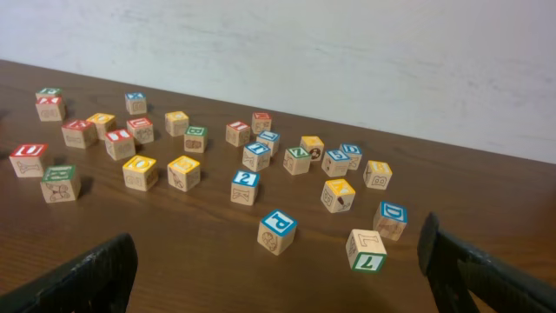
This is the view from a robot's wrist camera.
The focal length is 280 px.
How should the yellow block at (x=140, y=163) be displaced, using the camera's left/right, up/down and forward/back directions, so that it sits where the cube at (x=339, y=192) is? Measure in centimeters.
right 25.0 cm, down 3.7 cm, forward 1.1 cm
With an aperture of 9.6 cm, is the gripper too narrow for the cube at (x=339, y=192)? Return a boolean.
false
